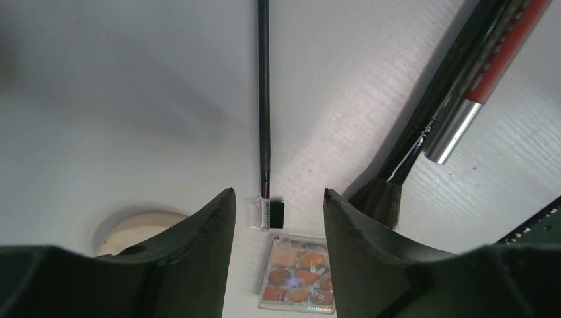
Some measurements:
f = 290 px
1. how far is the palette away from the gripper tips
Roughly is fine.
12 centimetres.
